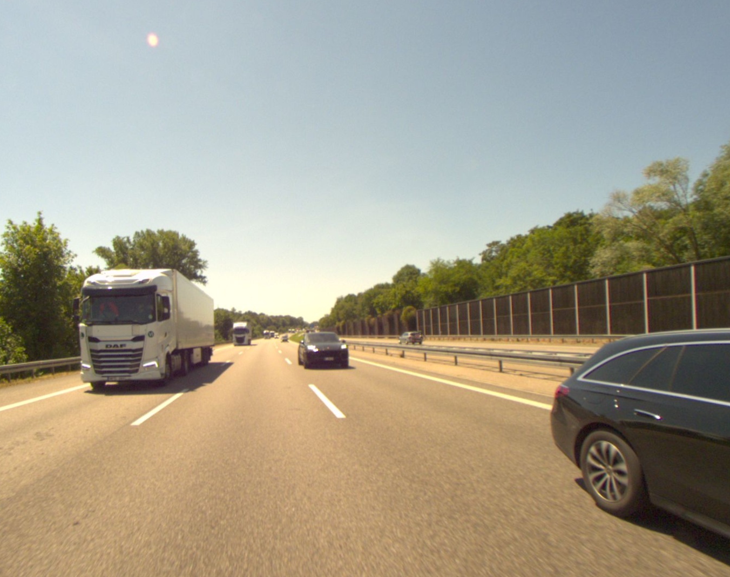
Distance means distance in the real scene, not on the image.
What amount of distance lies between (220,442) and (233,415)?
2593 millimetres

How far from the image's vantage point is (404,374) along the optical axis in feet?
60.2

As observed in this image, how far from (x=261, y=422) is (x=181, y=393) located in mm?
5677

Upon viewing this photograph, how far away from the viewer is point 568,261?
66.8 metres

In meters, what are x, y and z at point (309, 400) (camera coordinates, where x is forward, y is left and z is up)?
(11.75, 1.42, -2.73)

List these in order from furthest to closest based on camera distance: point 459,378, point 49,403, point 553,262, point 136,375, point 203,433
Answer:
1. point 553,262
2. point 459,378
3. point 136,375
4. point 49,403
5. point 203,433

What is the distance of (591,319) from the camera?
156ft

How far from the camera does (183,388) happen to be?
14803 mm

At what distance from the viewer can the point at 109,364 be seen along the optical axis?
43.5ft

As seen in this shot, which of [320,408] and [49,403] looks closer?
[320,408]

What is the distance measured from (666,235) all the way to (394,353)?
37589 mm

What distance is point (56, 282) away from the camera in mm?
26453

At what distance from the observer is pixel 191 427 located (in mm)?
8476

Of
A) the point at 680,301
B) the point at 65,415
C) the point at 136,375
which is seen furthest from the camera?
the point at 680,301

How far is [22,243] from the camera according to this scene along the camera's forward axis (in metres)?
24.2

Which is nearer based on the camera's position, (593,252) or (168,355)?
(168,355)

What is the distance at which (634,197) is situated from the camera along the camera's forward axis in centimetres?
5210

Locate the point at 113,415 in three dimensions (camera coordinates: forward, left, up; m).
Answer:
(9.71, 5.55, -2.76)

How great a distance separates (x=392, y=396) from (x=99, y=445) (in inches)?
289

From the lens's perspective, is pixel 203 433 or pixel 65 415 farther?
pixel 65 415

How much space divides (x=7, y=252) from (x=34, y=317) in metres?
4.92

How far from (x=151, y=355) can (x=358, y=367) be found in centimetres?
1064

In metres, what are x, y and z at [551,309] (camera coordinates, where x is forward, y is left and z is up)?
(53.29, -17.40, -2.38)
